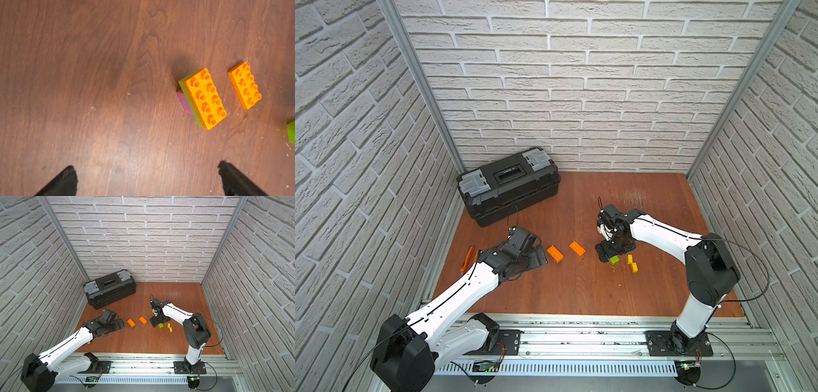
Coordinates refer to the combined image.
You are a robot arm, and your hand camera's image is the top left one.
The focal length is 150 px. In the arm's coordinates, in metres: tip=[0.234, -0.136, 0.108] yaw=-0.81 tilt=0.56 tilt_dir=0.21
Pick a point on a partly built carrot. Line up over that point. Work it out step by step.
Partly built carrot: at (205, 98)
Where the gripper would land: (125, 126)
Offset right in the picture: about 0.088 m
Offset up in the picture: about 0.035 m
Picture right, in the arm's axes = (cos(yaw), sin(yaw)) = (cos(-0.81), sin(-0.81)) = (0.689, -0.724)
Picture up, in the arm's axes = (-sin(yaw), cos(yaw)) = (0.724, 0.689)
Move = offset right * picture right + offset up * picture up = 0.088 * (0.689, -0.724) + 0.035 * (0.724, 0.689) = (0.086, -0.040) m
New position = tip + move = (0.234, -0.136) + (0.086, -0.040) = (0.320, -0.176) m
Length of the move = sqrt(0.086^2 + (-0.040)^2) = 0.095 m
Lined up before moving (within 0.02 m)? 0.095 >= 0.02, so no
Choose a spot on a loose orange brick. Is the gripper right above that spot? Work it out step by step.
Loose orange brick: at (245, 85)
Where the gripper would land: (125, 126)
Offset right in the picture: about 0.178 m
Offset up in the picture: about 0.049 m
Picture right, in the arm's axes = (cos(yaw), sin(yaw)) = (cos(-0.81), sin(-0.81)) = (0.689, -0.724)
Picture up, in the arm's axes = (-sin(yaw), cos(yaw)) = (0.724, 0.689)
Move = offset right * picture right + offset up * picture up = 0.178 * (0.689, -0.724) + 0.049 * (0.724, 0.689) = (0.158, -0.095) m
New position = tip + move = (0.234, -0.136) + (0.158, -0.095) = (0.392, -0.231) m
Length of the move = sqrt(0.158^2 + (-0.095)^2) = 0.184 m
Lined up (within 0.02 m)? 0.184 >= 0.02, so no
